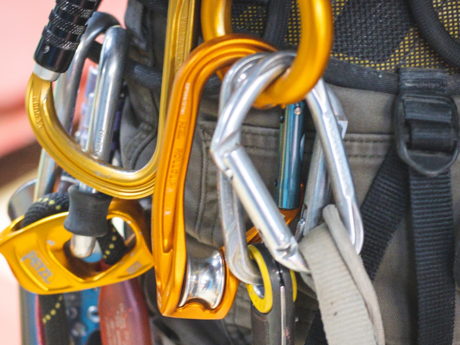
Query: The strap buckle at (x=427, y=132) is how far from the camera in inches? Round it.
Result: Roughly 14 inches from the viewpoint.
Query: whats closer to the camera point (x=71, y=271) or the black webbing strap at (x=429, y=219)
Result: the black webbing strap at (x=429, y=219)
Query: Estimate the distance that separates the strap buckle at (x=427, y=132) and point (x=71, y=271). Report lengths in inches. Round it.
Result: Around 8 inches.
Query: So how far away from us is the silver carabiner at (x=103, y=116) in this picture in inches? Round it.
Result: Somewhere near 16 inches.
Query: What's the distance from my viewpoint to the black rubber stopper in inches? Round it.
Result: Depth: 16 inches.
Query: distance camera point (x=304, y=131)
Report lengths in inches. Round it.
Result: 14 inches.
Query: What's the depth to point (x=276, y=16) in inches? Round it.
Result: Maybe 14 inches.
